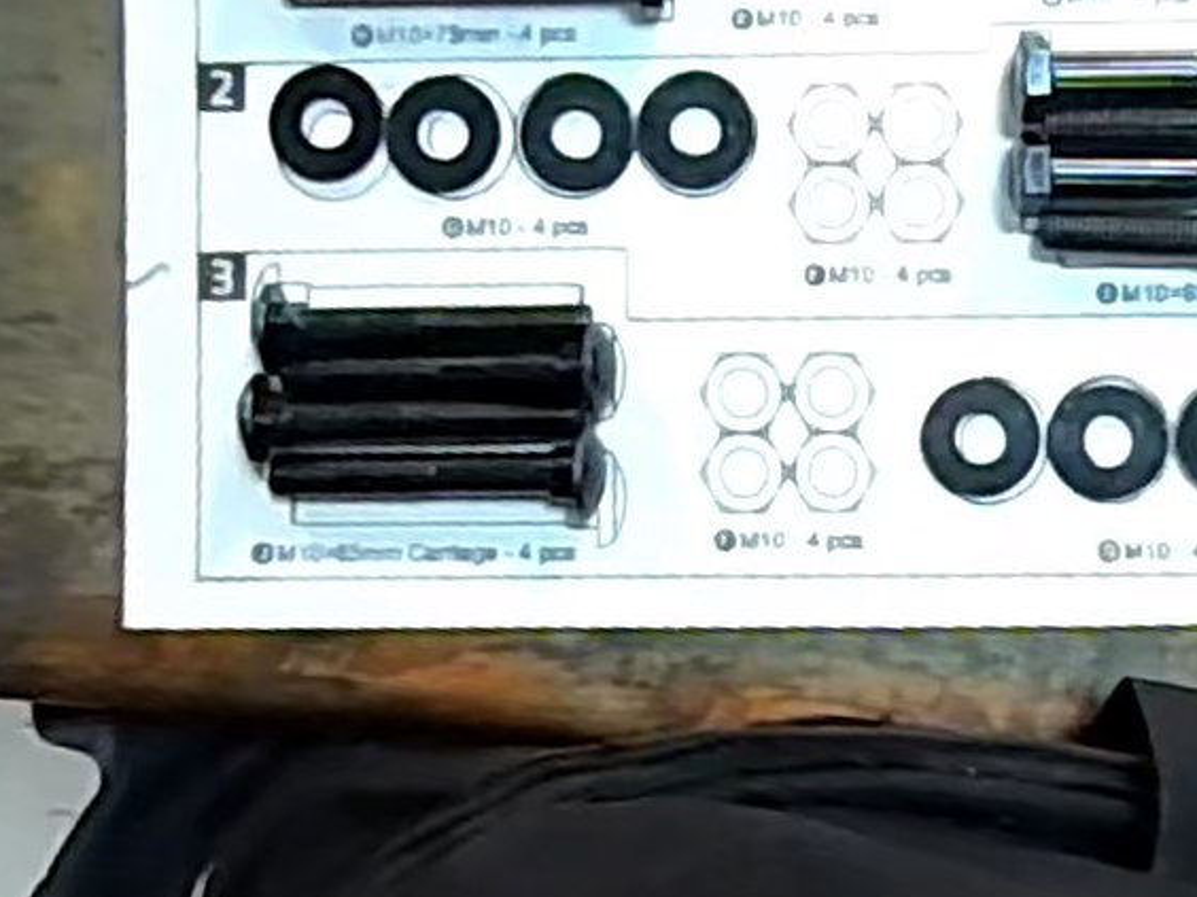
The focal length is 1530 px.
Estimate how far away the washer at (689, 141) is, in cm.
32.1
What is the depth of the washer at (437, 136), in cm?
32.3
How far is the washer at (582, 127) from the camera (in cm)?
32.3
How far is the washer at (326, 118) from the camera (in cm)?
32.4
